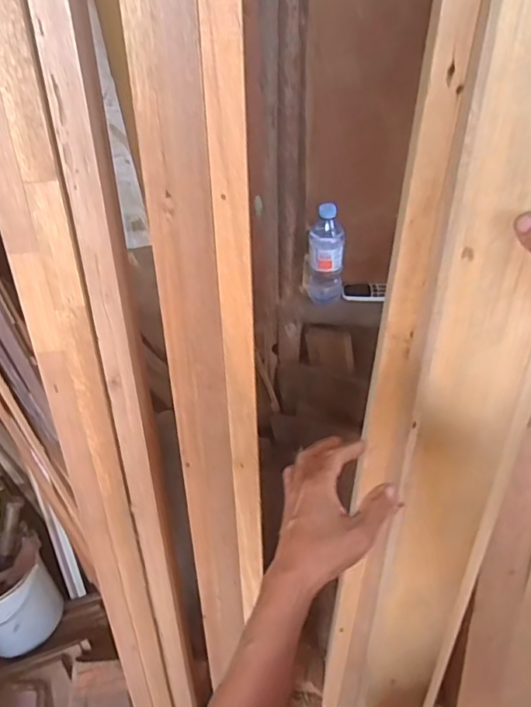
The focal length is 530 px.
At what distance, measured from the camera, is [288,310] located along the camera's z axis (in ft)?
3.896

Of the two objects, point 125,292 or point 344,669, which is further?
point 344,669

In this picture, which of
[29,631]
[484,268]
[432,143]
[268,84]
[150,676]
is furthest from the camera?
[29,631]

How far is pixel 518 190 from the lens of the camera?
0.462 m

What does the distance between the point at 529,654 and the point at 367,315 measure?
806 mm

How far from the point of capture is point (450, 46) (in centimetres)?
53.0

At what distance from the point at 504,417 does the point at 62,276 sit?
0.501 m

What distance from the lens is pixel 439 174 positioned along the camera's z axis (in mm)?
602

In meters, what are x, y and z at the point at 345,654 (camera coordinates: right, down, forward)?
(0.162, 0.617, 1.109)

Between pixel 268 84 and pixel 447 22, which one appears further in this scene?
pixel 268 84

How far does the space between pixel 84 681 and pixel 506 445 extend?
0.972m

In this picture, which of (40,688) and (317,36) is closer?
(317,36)

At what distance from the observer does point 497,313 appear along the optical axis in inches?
20.61

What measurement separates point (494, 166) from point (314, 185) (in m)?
0.568

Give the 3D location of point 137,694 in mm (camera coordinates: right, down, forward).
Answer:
(-245, 649, 1015)

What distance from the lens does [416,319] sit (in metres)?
0.702

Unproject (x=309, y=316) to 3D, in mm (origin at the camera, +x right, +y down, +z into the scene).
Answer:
(99, -85, 1205)

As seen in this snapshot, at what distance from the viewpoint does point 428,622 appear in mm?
800

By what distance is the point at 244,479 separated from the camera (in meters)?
0.723

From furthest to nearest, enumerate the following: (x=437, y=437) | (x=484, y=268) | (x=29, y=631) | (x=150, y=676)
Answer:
1. (x=29, y=631)
2. (x=150, y=676)
3. (x=437, y=437)
4. (x=484, y=268)

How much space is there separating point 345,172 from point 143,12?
58.4cm

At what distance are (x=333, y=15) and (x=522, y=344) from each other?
579mm

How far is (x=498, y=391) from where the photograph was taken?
551 millimetres
